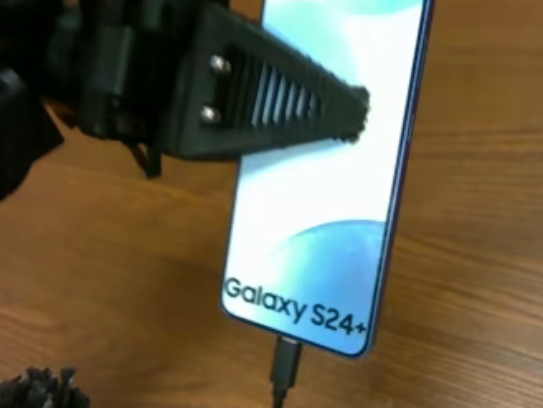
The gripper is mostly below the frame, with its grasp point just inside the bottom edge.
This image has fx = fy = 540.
Centering the tool tip on the phone at [347, 7] calls for a sideways translation of 0.3 cm to the right.
The phone at [347, 7] lies at roughly 21.2 cm from the camera.
As shown by the wrist cam, the gripper reaches the phone at [347, 7] in aim by moving up.
